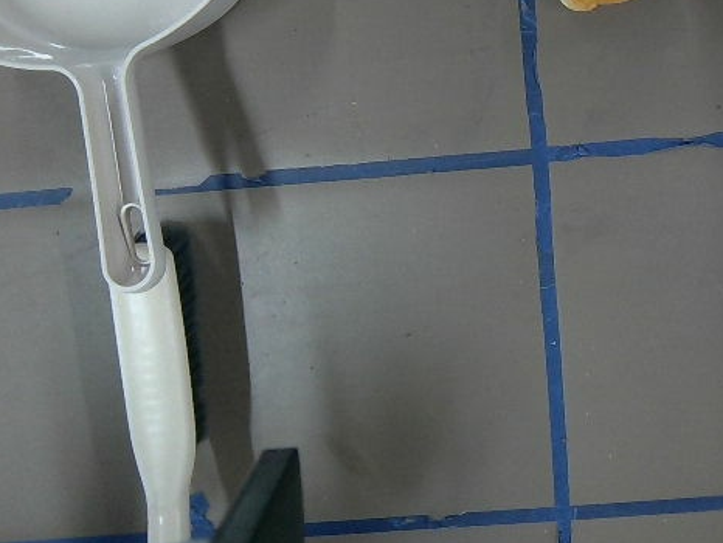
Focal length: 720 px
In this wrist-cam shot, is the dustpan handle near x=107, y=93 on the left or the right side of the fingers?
left
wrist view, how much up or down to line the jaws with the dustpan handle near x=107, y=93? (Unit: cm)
up by 9.0 centimetres
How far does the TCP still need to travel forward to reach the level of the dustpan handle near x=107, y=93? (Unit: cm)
24.5 centimetres
